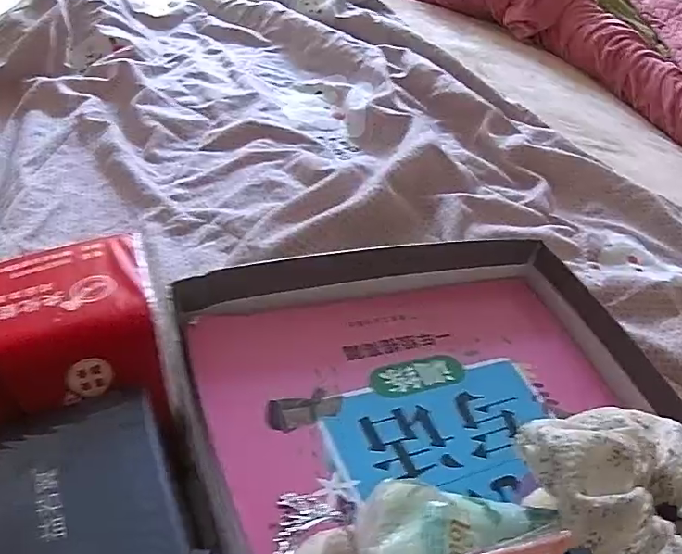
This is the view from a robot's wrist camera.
Query: How far is point column 155, row 68 from where the picture was taken?
(A) 5.5 cm
(B) 12.0 cm
(C) 57.0 cm
(D) 26.1 cm
Result: (C) 57.0 cm
Query: Please tell me whether point column 526, row 351 or point column 259, row 393 is farther from the camera.
(A) point column 526, row 351
(B) point column 259, row 393
Result: (A) point column 526, row 351
Query: Please tell me the depth of point column 605, row 334 as seen from the camera.
(A) 233.5 cm
(B) 59.0 cm
(C) 29.6 cm
(D) 117.3 cm
Result: (C) 29.6 cm
Query: Which lies at a shorter distance from the camera: point column 629, row 27 or point column 136, row 87?
(A) point column 136, row 87
(B) point column 629, row 27
Result: (A) point column 136, row 87
Query: Estimate the distance that separates point column 605, row 334 and point column 629, row 27.
(A) 136.9 cm
(B) 82.3 cm
Result: (B) 82.3 cm
Query: i need the depth for point column 334, row 12
(A) 46.8 cm
(B) 31.0 cm
(C) 70.6 cm
Result: (C) 70.6 cm
Query: Find the distance between point column 259, row 393 and point column 334, row 12.
(A) 61.0 cm
(B) 89.8 cm
(C) 132.2 cm
Result: (A) 61.0 cm
